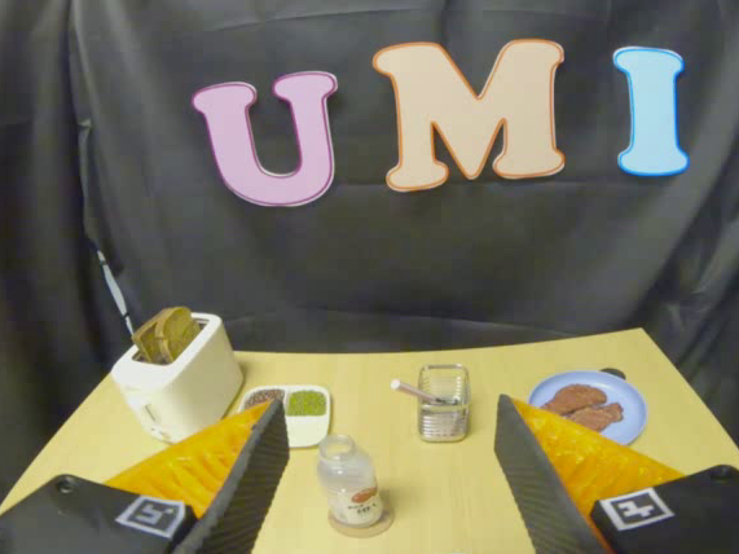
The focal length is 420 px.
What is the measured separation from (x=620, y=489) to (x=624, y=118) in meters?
0.821

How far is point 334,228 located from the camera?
0.825 meters

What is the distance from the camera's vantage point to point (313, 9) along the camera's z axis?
2.017ft

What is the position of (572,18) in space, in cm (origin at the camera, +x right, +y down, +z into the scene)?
(36.7, -53.9, 57.2)

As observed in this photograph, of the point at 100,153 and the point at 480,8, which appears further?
the point at 100,153

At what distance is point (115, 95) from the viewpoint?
721 mm

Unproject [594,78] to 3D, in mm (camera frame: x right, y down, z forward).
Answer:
(416, -419, 626)

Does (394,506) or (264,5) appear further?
(264,5)

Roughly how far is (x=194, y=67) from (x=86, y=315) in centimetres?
69.4

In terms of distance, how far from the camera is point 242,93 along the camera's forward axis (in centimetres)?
71.0

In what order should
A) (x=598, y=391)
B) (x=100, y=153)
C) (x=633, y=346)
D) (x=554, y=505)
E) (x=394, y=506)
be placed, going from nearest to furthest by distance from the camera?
1. (x=554, y=505)
2. (x=394, y=506)
3. (x=598, y=391)
4. (x=633, y=346)
5. (x=100, y=153)

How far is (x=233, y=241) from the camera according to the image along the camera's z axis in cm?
86.3

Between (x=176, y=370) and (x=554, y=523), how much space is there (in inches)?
22.18

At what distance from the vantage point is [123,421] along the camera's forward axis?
0.620 m

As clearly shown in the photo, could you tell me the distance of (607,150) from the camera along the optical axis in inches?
27.02

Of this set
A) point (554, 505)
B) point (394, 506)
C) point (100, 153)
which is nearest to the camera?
point (554, 505)

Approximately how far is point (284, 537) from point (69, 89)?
105.1 cm

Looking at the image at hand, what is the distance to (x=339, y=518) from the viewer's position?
0.419 meters

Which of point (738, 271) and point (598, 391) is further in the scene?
point (738, 271)

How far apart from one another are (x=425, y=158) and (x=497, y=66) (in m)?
0.237

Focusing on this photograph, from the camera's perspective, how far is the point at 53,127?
2.262 ft

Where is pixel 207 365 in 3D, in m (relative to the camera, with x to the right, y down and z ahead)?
(-0.254, 0.162, 0.620)

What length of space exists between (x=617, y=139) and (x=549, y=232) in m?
0.257
